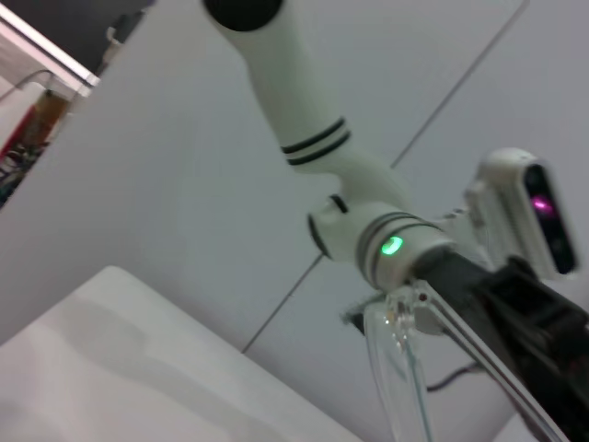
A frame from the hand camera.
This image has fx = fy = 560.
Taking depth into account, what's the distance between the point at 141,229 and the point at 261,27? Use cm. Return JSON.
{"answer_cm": 45.9}
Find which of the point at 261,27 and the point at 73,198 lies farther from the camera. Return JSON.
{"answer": "point at 73,198"}
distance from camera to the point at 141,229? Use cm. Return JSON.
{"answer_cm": 76.7}
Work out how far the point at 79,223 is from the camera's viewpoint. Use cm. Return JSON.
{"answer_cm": 76.3}
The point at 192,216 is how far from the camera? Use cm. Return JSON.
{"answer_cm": 76.8}
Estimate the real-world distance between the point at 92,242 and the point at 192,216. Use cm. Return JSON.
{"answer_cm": 14.1}
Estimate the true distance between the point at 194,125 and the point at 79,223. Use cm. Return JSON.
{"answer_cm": 20.6}
